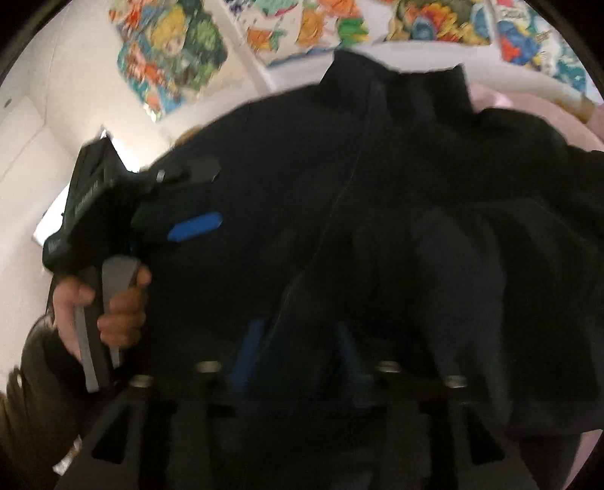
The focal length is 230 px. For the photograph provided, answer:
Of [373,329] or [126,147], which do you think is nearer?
[373,329]

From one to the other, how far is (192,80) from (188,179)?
593 mm

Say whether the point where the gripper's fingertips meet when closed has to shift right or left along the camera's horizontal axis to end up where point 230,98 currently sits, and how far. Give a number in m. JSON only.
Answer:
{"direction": "left", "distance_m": 0.188}

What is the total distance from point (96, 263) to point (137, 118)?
915 mm

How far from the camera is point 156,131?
69.9 centimetres

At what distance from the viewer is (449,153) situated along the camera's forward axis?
213mm

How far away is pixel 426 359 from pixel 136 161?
136.2cm

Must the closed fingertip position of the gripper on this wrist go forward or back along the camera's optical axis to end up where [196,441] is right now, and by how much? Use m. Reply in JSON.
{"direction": "back", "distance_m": 0.083}

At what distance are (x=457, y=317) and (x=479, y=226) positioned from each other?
0.090m

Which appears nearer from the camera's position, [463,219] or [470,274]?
[470,274]

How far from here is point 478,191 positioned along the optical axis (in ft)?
0.592

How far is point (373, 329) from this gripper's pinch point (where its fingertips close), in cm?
6.2

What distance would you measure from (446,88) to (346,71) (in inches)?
6.22

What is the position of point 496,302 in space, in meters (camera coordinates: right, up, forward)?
(0.149, -0.030, 0.126)

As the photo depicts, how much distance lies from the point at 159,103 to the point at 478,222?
3.001ft

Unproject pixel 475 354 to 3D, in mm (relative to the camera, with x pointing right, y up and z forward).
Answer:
(124, -65, 119)

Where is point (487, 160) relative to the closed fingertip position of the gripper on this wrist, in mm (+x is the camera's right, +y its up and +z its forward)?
(226, 159, 62)

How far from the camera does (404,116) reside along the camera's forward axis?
25.9 cm

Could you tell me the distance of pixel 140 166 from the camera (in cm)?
95.4

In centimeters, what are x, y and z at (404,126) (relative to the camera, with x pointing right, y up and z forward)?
(14.6, 18.6, 25.7)

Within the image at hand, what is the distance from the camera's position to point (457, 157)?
207 millimetres

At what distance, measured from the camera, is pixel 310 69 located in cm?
38.7

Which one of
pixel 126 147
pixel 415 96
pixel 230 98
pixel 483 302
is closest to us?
pixel 483 302

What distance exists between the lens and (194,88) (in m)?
0.492

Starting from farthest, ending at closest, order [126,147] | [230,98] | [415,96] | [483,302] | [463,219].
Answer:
[126,147] → [230,98] → [415,96] → [463,219] → [483,302]

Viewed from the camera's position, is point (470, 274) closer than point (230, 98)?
Yes

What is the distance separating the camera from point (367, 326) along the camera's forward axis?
0.161 m
